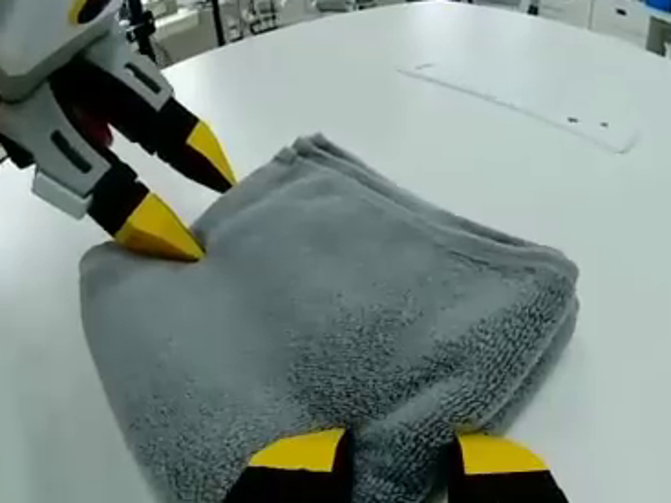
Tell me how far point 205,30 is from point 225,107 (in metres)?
1.907

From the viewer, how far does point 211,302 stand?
169 mm

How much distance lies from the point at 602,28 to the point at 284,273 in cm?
266.1

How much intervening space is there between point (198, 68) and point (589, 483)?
0.735 meters

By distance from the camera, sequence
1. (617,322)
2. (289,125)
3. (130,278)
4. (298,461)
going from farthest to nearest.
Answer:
(289,125)
(130,278)
(617,322)
(298,461)

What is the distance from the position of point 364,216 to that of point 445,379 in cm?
9.0

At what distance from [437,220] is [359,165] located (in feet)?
0.215

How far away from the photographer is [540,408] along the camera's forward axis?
0.131 metres

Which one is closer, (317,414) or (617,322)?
(317,414)

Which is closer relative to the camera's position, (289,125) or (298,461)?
(298,461)

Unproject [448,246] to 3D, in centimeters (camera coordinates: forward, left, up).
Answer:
(15.6, -4.7, 0.2)

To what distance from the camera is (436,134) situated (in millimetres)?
299

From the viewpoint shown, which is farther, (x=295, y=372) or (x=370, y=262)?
(x=370, y=262)

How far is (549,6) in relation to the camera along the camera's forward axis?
1.922 m

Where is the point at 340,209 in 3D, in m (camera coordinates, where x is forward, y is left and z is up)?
(0.189, -0.003, 0.021)

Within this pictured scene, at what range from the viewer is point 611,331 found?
148 millimetres

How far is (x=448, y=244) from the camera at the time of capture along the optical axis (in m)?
0.156

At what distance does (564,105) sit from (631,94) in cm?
15.0

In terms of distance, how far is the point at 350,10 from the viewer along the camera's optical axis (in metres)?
2.815

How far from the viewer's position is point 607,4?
5.179 feet

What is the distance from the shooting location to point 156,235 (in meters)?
0.182

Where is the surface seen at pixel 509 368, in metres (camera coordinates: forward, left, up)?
(0.113, -0.056, -0.038)

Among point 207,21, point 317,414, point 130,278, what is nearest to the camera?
point 317,414
